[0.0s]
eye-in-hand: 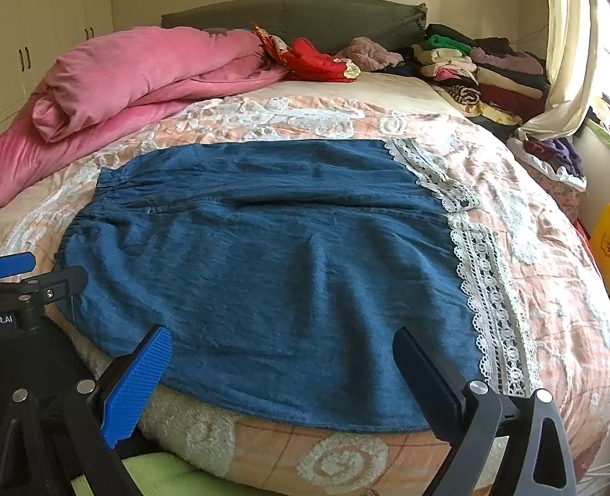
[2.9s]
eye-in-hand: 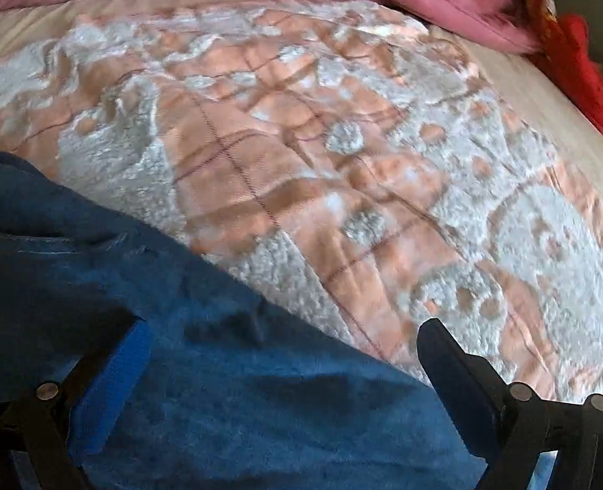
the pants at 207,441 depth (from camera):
10cm
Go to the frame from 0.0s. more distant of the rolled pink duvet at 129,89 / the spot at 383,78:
the spot at 383,78
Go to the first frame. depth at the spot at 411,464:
14cm
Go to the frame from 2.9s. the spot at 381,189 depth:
18cm
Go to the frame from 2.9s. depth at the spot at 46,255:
10cm
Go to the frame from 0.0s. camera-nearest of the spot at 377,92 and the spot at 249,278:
the spot at 249,278
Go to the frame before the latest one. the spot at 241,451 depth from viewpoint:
16cm
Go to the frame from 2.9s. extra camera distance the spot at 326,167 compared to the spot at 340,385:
5cm
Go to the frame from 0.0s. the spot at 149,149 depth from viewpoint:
41cm
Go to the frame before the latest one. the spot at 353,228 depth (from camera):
26cm
